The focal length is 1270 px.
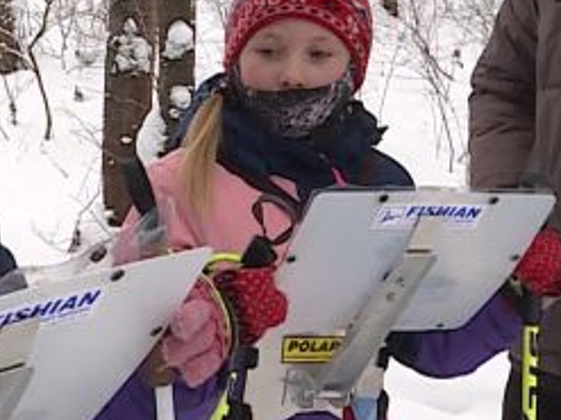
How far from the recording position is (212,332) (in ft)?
5.49

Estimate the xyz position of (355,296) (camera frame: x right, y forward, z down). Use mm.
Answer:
(122, 2094, 140)

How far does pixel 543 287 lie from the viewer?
2.26 m

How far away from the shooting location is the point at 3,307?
1.27m

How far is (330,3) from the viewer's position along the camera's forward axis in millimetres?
2392

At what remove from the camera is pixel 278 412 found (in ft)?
7.36

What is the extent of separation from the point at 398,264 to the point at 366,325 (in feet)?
0.45

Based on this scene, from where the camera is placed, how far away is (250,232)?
7.60 feet

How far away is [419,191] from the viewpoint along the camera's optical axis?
1.95 m

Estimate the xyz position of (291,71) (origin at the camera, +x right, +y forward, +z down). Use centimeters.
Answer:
(2, 235, -26)

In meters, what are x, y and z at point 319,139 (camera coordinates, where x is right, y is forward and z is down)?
(0.07, 2.41, -0.13)

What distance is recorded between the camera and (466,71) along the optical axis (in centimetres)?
1348

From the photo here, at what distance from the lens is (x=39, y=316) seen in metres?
1.33
